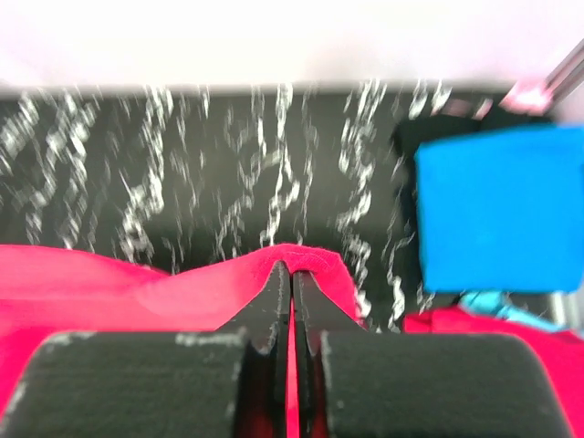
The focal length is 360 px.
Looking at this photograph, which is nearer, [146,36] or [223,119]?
[146,36]

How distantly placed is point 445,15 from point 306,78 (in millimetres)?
217

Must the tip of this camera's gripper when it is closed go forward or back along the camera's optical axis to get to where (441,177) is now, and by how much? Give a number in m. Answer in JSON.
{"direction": "forward", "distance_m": 0.308}

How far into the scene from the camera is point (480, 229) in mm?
442

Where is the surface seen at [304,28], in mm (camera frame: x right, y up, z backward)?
(12, 260, -475)

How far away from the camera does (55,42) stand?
0.507 metres

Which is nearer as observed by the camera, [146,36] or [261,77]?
[146,36]

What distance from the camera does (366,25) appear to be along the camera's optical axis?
46.7 cm

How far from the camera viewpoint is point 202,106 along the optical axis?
59.9 centimetres

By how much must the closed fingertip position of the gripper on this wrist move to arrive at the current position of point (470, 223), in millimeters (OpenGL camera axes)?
(220, 19, -296)

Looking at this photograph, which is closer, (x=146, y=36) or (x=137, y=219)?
(x=146, y=36)

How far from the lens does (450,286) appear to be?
450mm

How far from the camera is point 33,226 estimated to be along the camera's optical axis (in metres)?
0.561

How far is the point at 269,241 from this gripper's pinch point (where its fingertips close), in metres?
0.383

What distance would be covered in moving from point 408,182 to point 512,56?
23.2cm

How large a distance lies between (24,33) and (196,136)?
0.264m

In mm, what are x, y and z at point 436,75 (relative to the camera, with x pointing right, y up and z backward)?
(222, 232, -558)

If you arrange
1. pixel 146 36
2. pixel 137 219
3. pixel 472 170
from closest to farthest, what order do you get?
1. pixel 472 170
2. pixel 146 36
3. pixel 137 219

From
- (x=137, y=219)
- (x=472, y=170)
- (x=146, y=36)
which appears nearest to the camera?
(x=472, y=170)

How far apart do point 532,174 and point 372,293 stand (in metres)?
0.251

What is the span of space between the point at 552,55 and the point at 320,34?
0.334 metres

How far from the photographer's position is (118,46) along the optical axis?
51.5cm

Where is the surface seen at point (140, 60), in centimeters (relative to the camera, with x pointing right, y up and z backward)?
(-23.8, 24.9, -54.2)

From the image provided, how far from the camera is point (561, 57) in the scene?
1.677 ft

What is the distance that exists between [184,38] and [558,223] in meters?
0.550

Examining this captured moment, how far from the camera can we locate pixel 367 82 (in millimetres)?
580

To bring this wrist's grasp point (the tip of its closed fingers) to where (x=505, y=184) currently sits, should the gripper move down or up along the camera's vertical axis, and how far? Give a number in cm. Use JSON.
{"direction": "up", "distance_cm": 6.7}
